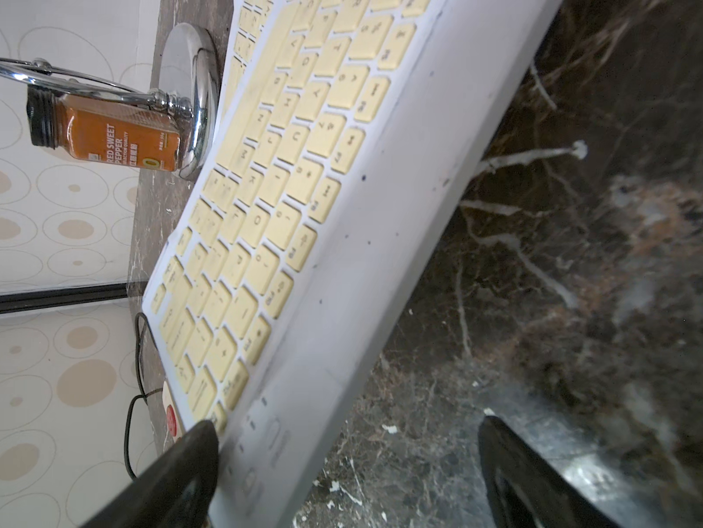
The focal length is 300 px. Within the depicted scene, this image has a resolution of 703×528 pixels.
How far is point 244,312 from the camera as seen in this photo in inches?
4.23

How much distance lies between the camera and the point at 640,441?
8.7cm

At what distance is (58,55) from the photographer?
0.427 m

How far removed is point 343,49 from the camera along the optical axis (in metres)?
0.108

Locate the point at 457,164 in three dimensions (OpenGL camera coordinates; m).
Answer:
(0.025, 0.022, -0.069)

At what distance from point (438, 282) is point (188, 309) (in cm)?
11.5

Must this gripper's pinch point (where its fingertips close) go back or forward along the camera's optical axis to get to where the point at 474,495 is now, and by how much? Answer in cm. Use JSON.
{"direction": "forward", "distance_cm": 3.0}

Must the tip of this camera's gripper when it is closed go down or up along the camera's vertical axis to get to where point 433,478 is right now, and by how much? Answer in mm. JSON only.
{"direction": "down", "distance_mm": 43}

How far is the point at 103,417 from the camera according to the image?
2.200 ft

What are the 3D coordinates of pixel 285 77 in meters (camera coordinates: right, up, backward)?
(-0.030, 0.078, -0.132)

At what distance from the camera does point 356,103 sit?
0.097 m

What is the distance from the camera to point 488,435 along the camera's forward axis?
0.089m

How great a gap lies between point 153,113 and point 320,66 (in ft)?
0.850

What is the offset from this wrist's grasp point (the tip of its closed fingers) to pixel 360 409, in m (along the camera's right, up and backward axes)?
(0.005, -0.028, -0.075)

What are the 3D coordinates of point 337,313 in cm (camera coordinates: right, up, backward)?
(-0.4, -1.3, -8.1)

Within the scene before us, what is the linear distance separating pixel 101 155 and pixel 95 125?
0.026 meters

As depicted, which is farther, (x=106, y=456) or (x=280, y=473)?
(x=106, y=456)

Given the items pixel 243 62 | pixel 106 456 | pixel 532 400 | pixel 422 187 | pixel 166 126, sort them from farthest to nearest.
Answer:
pixel 106 456
pixel 166 126
pixel 243 62
pixel 532 400
pixel 422 187

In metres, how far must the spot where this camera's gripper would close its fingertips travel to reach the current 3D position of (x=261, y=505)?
0.031

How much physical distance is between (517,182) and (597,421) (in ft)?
0.251

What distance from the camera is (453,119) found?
0.073 metres

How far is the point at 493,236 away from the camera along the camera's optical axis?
11.2 centimetres

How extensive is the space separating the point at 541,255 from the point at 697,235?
3.5cm

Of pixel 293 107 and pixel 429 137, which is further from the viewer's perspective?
pixel 293 107

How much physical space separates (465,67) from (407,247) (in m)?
0.045

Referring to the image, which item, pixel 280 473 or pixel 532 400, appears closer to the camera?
pixel 280 473

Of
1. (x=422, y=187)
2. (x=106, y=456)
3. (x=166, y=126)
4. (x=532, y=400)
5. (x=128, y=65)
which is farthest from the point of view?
(x=106, y=456)
